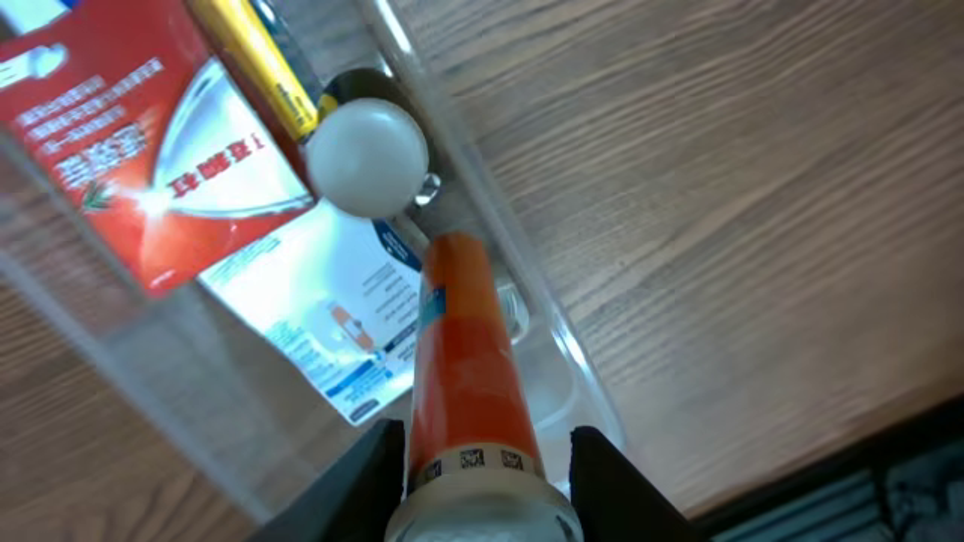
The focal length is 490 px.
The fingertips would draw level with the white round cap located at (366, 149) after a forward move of 0.050 metres.
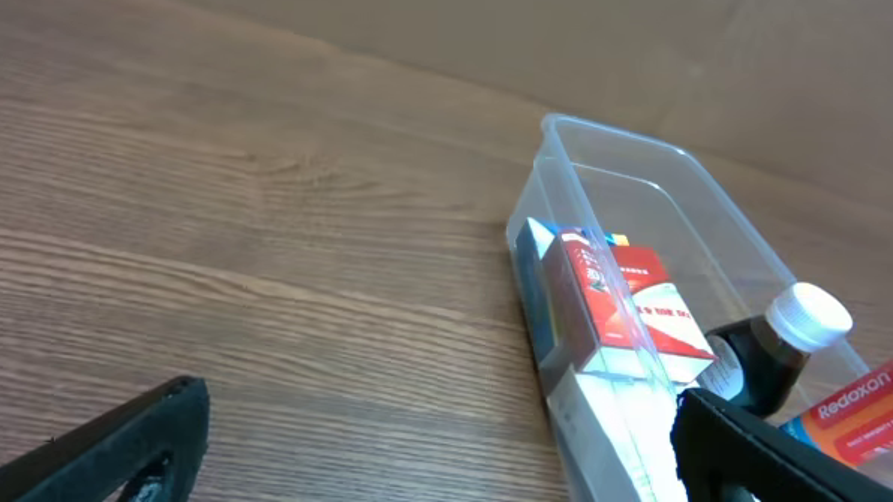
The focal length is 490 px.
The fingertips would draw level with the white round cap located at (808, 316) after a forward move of 0.123 metres.
